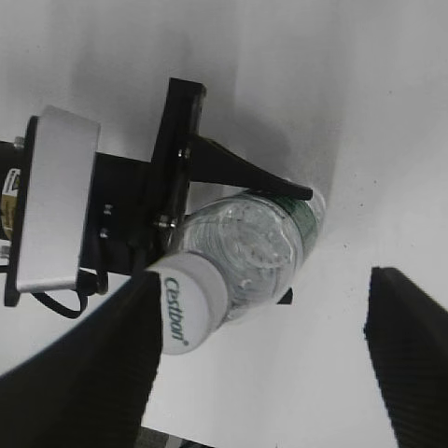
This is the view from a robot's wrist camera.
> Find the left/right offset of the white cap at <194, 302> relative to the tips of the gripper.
About 2.2 centimeters left, I think.
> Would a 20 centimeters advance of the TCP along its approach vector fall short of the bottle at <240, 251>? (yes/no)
No
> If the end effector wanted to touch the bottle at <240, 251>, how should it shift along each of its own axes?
Shift 1.0 centimeters left, 2.8 centimeters down and 7.5 centimeters forward.
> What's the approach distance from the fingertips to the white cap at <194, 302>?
Approximately 1.9 centimeters.
